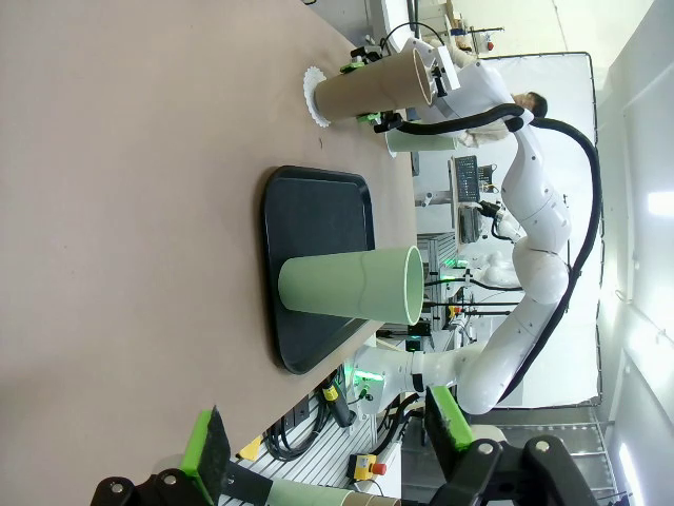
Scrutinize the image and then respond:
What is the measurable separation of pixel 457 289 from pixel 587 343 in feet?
4.36

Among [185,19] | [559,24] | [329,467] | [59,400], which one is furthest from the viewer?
[559,24]

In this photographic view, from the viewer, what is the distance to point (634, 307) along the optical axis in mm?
2847

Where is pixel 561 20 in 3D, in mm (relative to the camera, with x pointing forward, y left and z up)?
(2568, -2151, 2230)

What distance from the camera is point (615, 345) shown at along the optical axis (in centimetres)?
312.0

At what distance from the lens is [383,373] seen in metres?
0.93

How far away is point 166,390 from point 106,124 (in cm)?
22.1

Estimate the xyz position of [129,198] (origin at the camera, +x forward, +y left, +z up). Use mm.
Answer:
(264, 155, 48)

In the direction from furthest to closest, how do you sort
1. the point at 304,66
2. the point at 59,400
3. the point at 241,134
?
the point at 304,66 > the point at 241,134 > the point at 59,400

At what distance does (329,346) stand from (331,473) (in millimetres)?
521

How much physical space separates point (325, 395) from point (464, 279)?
159.5cm

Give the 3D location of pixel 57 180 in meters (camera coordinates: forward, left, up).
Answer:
(0.206, 0.182, 0.054)

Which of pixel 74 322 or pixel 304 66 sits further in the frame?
pixel 304 66

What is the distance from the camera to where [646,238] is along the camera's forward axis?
2.61 m

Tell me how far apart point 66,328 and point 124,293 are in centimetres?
5.7

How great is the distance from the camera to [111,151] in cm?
24.5

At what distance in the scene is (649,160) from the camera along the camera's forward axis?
239.9 centimetres

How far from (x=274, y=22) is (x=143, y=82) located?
254 mm

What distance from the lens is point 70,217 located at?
0.22 metres

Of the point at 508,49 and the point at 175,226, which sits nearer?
the point at 175,226

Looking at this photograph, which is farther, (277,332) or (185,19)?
(277,332)

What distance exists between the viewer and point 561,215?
1.972 ft

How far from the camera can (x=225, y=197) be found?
1.216ft
